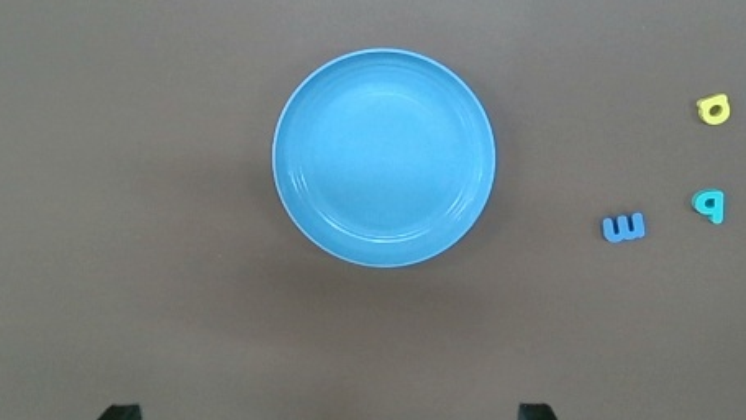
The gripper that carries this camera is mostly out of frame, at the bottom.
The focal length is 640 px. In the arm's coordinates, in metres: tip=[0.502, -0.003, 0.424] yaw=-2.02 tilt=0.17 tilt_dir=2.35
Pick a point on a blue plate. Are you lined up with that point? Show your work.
Blue plate: pixel (384, 145)
Spot straight below the gripper: (387, 130)
Offset right in the image: about -0.004 m
Offset up in the image: about -0.013 m
Image right, in the arm's axes = (cos(yaw), sin(yaw)) = (cos(-2.02), sin(-2.02)) = (-0.434, -0.901)
Image up, in the arm's axes = (-sin(yaw), cos(yaw)) = (0.901, -0.434)
Move = offset right * image right + offset up * image up = -0.004 * (-0.434, -0.901) + (-0.013) * (0.901, -0.434) = (-0.010, 0.009) m
New position = tip + move = (0.502, -0.003) + (-0.010, 0.009) = (0.492, 0.006) m
Length of the move = sqrt((-0.010)^2 + 0.009^2) = 0.013 m
Lined up (within 0.02 m)? 0.013 < 0.02, so yes
